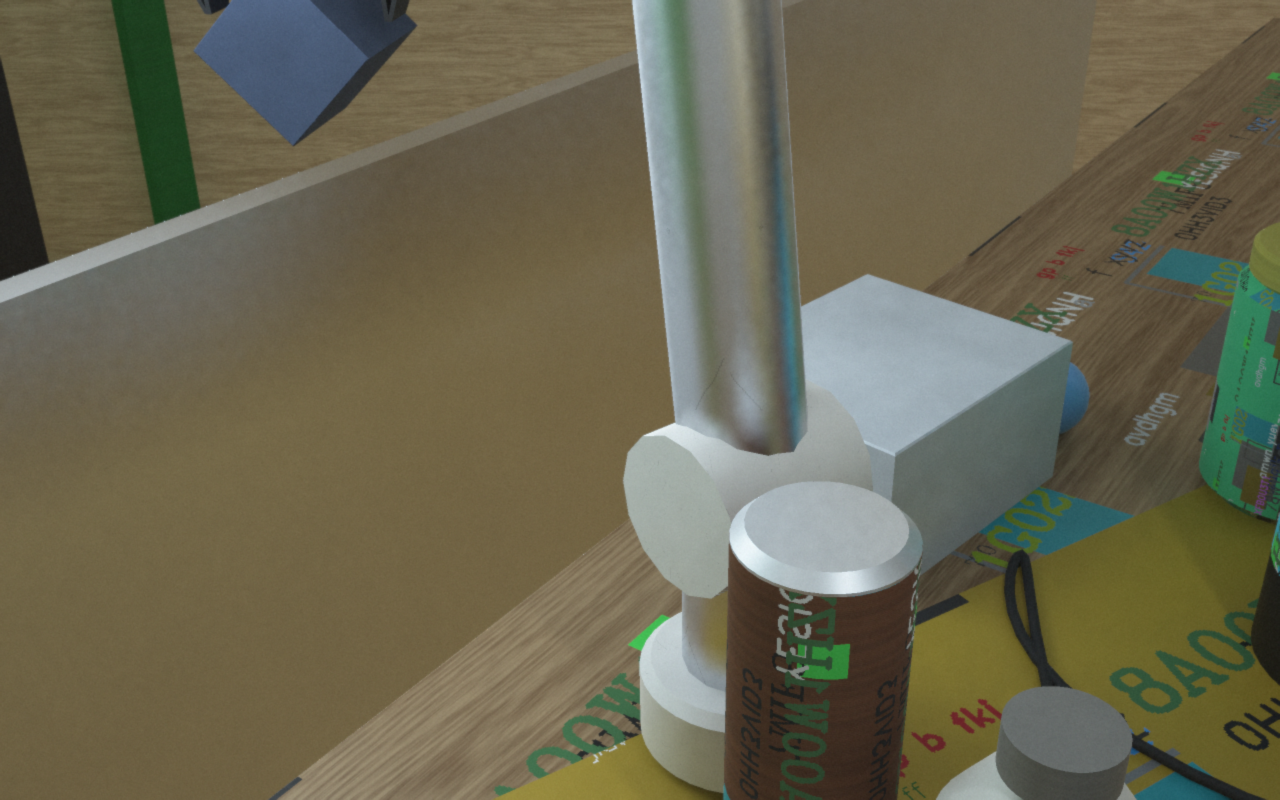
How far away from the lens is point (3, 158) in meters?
2.056

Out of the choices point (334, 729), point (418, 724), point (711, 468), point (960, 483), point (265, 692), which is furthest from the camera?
point (334, 729)

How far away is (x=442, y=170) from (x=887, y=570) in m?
0.456

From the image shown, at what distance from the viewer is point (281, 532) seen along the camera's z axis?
2.361ft

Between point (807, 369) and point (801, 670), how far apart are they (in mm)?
244

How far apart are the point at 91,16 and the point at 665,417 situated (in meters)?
2.208

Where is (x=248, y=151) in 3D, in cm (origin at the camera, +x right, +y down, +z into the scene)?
(-82.3, -52.3, 287.8)

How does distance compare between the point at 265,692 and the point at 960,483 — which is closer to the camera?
the point at 960,483

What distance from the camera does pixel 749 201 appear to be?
393 mm

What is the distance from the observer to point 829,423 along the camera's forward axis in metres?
0.438

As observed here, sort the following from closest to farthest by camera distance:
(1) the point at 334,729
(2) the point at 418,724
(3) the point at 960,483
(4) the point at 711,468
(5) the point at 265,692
1. (4) the point at 711,468
2. (2) the point at 418,724
3. (3) the point at 960,483
4. (5) the point at 265,692
5. (1) the point at 334,729

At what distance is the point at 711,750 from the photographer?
45.8 cm

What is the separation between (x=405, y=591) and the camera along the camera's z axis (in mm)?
819

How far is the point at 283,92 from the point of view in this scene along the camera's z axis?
59.2 centimetres

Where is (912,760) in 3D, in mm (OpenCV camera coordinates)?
(96, 127, 484)

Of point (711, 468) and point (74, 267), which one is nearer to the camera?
point (711, 468)

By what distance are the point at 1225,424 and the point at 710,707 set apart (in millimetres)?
298

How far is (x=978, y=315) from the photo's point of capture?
64.0 centimetres

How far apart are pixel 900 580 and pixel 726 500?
6.8 centimetres

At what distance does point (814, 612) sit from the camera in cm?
35.8

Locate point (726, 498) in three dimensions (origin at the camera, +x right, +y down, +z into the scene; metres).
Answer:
(0.026, 0.030, 0.411)

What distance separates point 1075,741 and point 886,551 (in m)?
0.069
